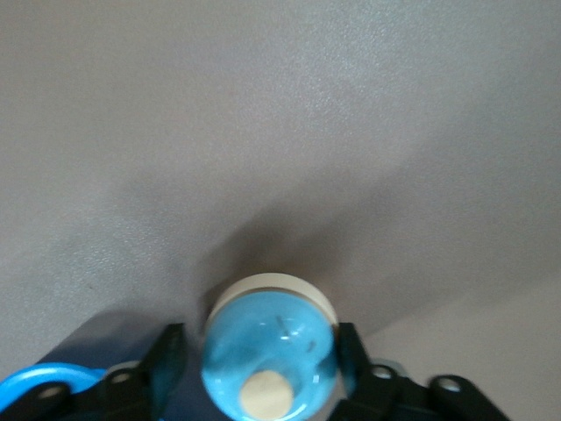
(1) Which is the closer of the two, the surface at (x=480, y=241) or the blue bell at (x=270, y=346)?
Solution: The blue bell at (x=270, y=346)
(2) Is the surface at (x=259, y=214) more than 9.5 centimetres from where the picture was taken? Write 1 for yes and 0 for no.
Solution: 1
(3) How far from the camera would you say the surface at (x=516, y=174) is? A rough figure will do. Spell it out.
Solution: Fifteen centimetres
(4) Please give distance of the blue bell at (x=270, y=346) from the surface at (x=259, y=214). A rough figure will do. Spell it out.
Solution: Six centimetres
(5) Determine the distance from the surface at (x=525, y=299) to the surface at (x=516, y=174). A rough figure will do. Spell it out.
Solution: Six centimetres
(6) From this vantage point, how far off is the surface at (x=256, y=363)? A rough figure will do. Spell it out.
Solution: Twelve centimetres
(7) Estimate the camera's range to the surface at (x=38, y=381). A rough figure will do. Spell it out.
Solution: Fourteen centimetres
(8) How long would a straight line from the surface at (x=468, y=137) to the surface at (x=38, y=381) be? A rough figure will do. Spell it out.
Solution: Twenty-one centimetres
